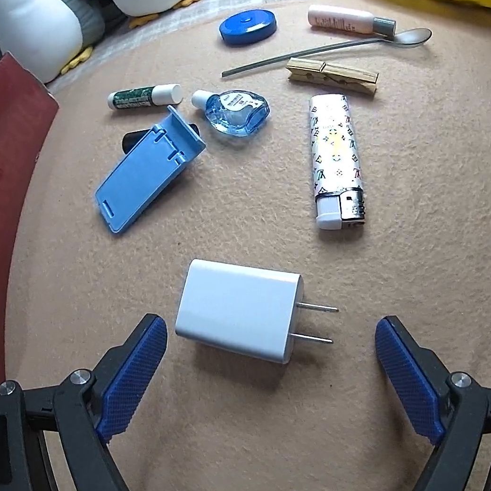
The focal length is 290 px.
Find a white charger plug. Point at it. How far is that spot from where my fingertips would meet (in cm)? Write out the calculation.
Where the fingertips would meet: pixel (272, 318), depth ~ 12.9 cm
White charger plug: pixel (240, 309), depth ~ 10.7 cm
Forward = object depth - fingertip depth = 10.7 - 12.9 = -2.2 cm
Right of the fingertips ~ -1.2 cm
Down from the fingertips ~ -1.0 cm
Distance = sqrt(forward**2 + right**2 + down**2) = sqrt((-2.2)**2 + (-1.2)**2 + (-1.0)**2) = 2.7 cm
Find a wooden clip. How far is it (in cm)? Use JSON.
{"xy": [309, 70], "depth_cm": 16.1}
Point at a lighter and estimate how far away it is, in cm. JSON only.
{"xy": [337, 186], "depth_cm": 13.0}
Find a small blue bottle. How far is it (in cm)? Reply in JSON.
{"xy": [238, 111], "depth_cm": 15.0}
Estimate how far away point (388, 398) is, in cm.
10.3
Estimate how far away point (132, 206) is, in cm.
15.3
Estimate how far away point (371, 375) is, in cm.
10.9
